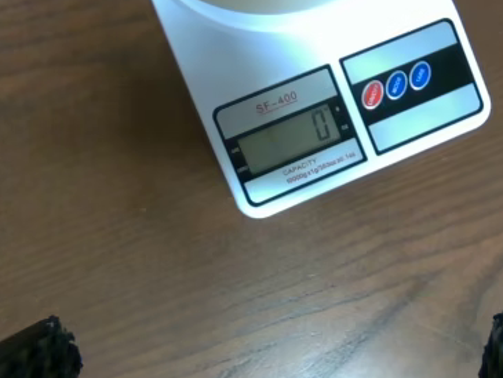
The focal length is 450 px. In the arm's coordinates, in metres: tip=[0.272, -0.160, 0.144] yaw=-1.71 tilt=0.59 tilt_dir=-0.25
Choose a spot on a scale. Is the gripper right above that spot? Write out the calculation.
Scale: pixel (338, 86)
Where the gripper would land: (259, 290)
Error right in the picture ≈ 0.039 m
Error up in the picture ≈ 0.108 m
Picture right, in the arm's axes = (cos(yaw), sin(yaw)) = (cos(-1.71), sin(-1.71)) = (-0.139, -0.990)
Picture up, in the arm's axes = (-sin(yaw), cos(yaw)) = (0.990, -0.139)
Move = error right × picture right + error up × picture up = 0.039 × (-0.139, -0.990) + 0.108 × (0.990, -0.139) = (0.101, -0.054) m
Target = tip + move = (0.272, -0.160) + (0.101, -0.054) = (0.373, -0.214) m
Length of the move = √(0.101² + (-0.054)²) = 0.115 m
Lined up (within 0.02 m)? 0.115 ≥ 0.02, so no
